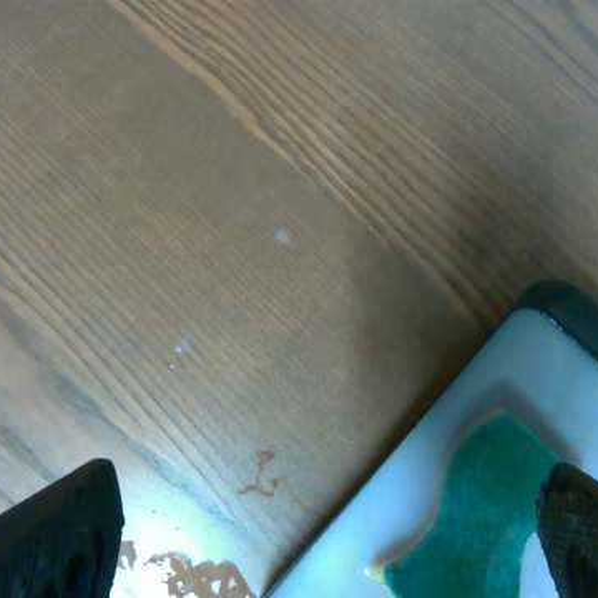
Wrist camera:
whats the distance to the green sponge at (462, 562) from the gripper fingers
8.6 in
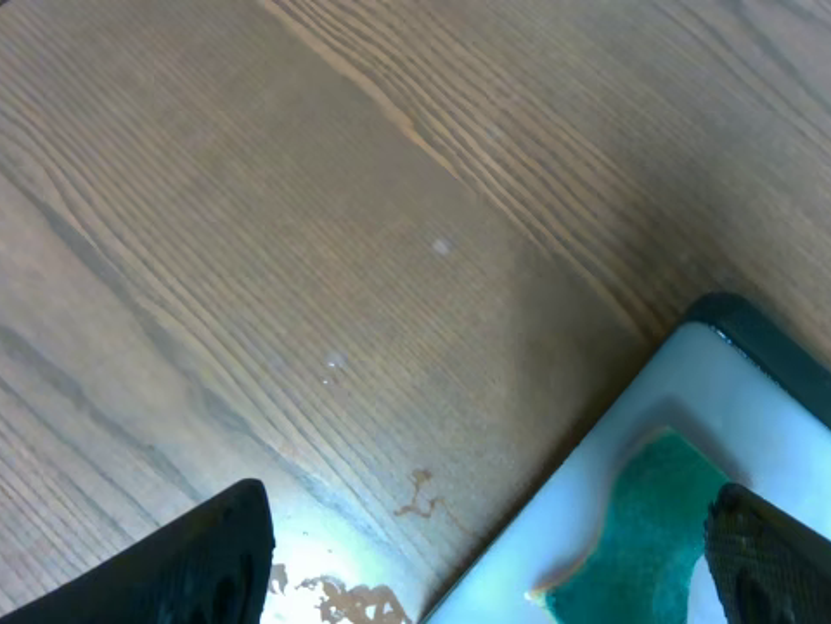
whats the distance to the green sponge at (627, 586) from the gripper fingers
8.5 in
